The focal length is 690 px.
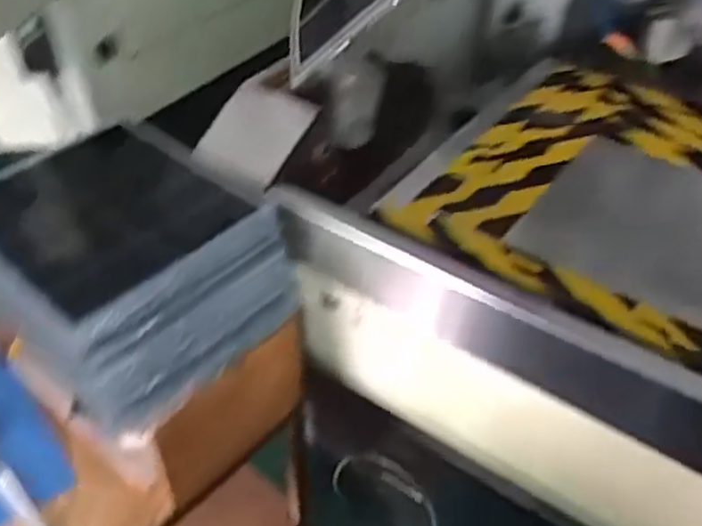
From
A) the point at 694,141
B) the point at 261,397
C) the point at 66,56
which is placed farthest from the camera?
the point at 66,56

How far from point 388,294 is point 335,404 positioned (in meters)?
0.59

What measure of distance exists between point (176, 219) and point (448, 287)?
0.34 m

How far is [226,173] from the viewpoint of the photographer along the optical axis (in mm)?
924

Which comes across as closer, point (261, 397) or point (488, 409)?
point (488, 409)

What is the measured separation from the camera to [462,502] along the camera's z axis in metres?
1.35

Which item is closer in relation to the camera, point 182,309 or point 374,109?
point 182,309

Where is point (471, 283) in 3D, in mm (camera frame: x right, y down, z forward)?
(131, 23, 760)

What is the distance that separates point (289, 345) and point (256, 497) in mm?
452

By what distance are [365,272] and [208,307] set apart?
0.639 ft

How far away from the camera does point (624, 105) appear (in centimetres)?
116.2

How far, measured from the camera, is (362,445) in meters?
1.43

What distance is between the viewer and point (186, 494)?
90.6cm

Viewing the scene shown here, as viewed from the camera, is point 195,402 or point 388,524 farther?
point 388,524

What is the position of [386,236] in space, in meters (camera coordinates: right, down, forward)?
(0.042, -0.032, 0.830)

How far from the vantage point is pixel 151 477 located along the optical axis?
0.96 m

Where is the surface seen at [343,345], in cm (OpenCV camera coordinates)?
(-1.1, 11.5, 95.9)

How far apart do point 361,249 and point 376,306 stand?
90mm

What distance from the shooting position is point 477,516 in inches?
52.96

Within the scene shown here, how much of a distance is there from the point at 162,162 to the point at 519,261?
0.49 m

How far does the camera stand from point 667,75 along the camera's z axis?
120.0cm

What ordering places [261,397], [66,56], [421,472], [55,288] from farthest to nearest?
[66,56] → [421,472] → [261,397] → [55,288]

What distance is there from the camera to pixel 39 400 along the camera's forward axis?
106.1 centimetres
